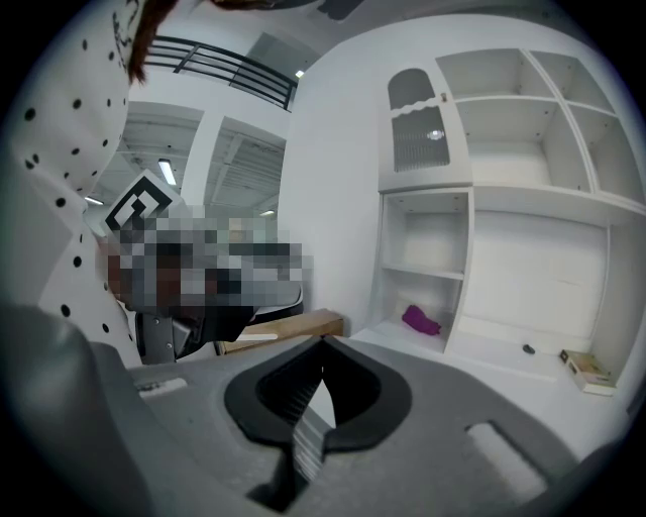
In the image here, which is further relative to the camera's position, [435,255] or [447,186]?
[435,255]

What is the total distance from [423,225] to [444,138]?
1.173ft

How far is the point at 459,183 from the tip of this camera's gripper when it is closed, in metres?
0.488

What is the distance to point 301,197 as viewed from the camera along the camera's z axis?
1264 millimetres

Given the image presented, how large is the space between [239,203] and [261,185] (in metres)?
1.918

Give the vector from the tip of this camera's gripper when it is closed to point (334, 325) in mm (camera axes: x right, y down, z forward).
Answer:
(57, 297, 664)

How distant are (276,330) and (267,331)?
0.036m

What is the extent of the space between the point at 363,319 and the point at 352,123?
1.270 m

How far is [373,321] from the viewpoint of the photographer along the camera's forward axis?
52.1cm

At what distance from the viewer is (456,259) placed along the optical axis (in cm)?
49.3

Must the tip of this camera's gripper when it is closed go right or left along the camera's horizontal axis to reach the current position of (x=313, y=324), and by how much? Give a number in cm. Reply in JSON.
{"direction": "left", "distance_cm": 5.0}

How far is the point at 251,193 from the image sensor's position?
12.402ft

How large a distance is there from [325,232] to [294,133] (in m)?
1.358

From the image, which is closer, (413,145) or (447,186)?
(447,186)

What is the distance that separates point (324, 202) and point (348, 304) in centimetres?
70.6

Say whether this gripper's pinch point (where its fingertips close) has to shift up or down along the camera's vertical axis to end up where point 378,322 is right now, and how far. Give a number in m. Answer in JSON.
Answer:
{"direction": "down", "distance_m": 0.189}

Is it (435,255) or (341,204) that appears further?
(341,204)

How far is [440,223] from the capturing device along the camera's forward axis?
1.760ft

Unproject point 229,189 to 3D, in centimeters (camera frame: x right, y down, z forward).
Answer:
(-250.2, -184.2, 341.8)

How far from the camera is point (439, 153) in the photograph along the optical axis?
32.9 cm

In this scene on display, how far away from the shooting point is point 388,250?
519 millimetres

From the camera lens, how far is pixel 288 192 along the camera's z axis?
56.86 inches

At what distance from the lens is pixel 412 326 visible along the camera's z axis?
516mm

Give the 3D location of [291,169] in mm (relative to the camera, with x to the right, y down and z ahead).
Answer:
(-350, -933, 1422)

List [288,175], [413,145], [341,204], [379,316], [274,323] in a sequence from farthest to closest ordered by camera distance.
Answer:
[288,175] → [341,204] → [274,323] → [379,316] → [413,145]

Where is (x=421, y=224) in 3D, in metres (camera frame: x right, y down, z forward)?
(0.421, -0.153, 0.596)

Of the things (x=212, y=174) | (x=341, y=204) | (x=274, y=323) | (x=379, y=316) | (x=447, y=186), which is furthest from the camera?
(x=212, y=174)
